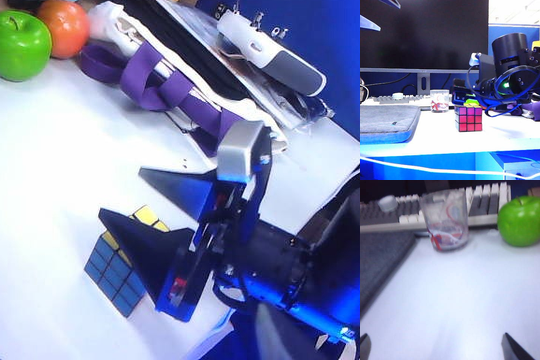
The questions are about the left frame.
the green apple seen at (17, 46) forward offset from the fingertips along the gripper's axis (inches): 16
left or right from the gripper to the green apple seen at (17, 46): left
